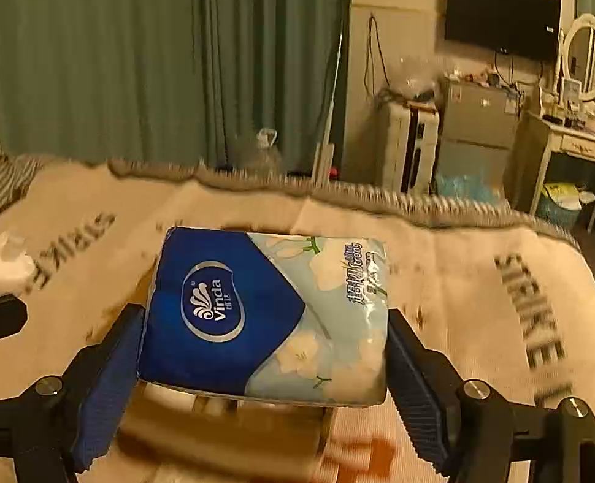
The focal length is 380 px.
Query: Checking: how far is point (284, 343) from my camera right now? A rough figure will do.
Result: Looks like 10 cm.
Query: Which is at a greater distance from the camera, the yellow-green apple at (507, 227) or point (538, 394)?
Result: The camera can't see the yellow-green apple from here.
Query: is point (232, 197) nearer to camera compared to point (230, 354)
(Y/N)
Result: N
Query: the depth at the Vinda tissue pack at (264, 321)? A rough figure will do.
Result: The depth is 11 cm.
